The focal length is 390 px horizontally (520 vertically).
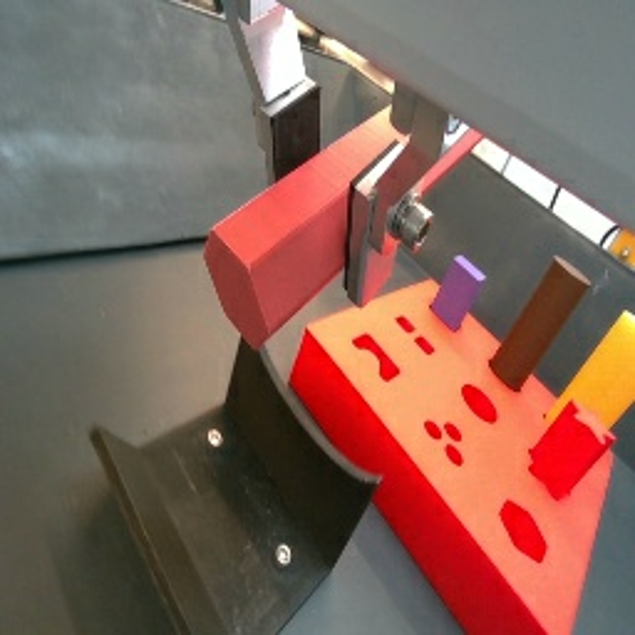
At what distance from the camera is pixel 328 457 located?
232 mm

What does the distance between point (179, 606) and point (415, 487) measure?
16.4cm

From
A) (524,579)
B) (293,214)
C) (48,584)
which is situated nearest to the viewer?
(293,214)

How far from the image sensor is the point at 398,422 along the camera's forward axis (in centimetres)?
28.8

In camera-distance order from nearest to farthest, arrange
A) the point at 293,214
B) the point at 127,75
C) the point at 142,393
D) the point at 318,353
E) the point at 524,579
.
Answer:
the point at 293,214, the point at 524,579, the point at 142,393, the point at 318,353, the point at 127,75

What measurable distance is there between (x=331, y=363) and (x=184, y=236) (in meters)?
0.206

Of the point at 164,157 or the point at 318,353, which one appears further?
the point at 164,157

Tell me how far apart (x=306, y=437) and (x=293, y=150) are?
14.4cm

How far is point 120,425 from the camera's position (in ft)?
0.857

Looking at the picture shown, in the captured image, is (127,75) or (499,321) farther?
(499,321)

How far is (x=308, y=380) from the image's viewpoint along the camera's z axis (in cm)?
33.0

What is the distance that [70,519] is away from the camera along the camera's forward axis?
214mm

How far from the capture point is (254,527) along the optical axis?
0.243 meters

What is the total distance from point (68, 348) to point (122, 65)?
23.3cm

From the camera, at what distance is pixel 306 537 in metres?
0.252

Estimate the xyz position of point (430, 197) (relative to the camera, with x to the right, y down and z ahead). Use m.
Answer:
(0.189, -0.142, 0.608)

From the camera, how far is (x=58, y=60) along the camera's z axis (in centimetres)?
34.6

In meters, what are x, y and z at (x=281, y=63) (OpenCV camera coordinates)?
(-0.010, -0.066, 0.133)

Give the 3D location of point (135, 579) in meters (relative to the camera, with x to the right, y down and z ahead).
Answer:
(-0.095, 0.106, 0.208)

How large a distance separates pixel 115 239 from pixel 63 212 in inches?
1.76

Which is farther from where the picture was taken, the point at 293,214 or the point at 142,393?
the point at 142,393

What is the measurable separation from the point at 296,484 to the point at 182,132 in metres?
0.320

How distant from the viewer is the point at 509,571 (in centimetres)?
23.9
